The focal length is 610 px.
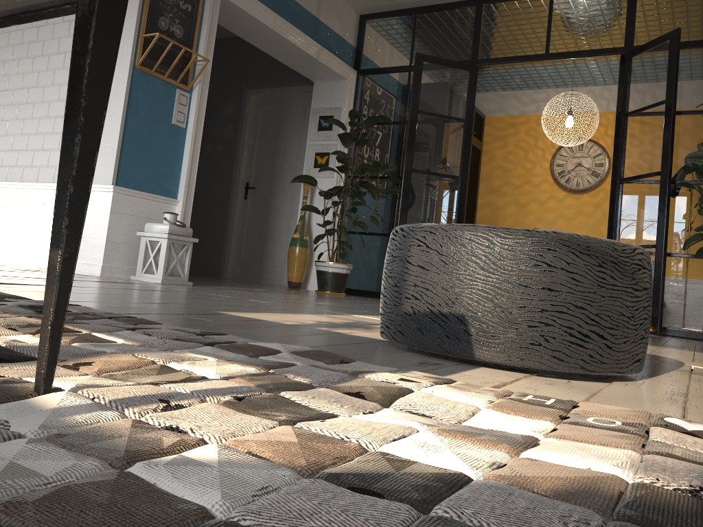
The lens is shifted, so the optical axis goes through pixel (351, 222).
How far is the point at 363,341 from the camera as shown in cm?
173

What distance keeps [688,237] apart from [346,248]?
3.09m

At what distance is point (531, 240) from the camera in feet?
4.61

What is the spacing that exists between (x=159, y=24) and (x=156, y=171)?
101 cm

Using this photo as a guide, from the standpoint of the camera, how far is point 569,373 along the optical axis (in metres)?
1.46

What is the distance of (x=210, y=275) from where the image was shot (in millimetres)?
7253

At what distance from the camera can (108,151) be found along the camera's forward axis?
13.1 feet

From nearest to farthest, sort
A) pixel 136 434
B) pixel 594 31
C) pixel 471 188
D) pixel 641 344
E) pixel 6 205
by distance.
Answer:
pixel 136 434, pixel 641 344, pixel 6 205, pixel 594 31, pixel 471 188

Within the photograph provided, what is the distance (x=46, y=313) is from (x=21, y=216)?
4.33m

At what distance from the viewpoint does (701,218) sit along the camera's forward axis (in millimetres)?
4716

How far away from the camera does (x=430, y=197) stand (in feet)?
18.4

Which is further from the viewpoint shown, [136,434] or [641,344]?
[641,344]

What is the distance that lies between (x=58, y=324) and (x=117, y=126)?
365cm

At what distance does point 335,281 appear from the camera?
213 inches

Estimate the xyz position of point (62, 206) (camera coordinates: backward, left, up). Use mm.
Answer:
(-629, 300, 16)

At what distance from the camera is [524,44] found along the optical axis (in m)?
5.61

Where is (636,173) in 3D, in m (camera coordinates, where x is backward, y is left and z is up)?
(-4.82, -2.26, 0.38)

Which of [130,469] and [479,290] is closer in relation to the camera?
[130,469]

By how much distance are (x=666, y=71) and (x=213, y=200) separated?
16.4ft

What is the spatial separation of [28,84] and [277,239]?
3.15 meters

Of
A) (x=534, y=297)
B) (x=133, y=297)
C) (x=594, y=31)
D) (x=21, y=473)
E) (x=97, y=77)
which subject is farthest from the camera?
(x=594, y=31)

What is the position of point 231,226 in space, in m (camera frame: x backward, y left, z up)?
(-7.25, 1.44, -0.06)

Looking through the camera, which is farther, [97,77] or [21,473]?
[97,77]
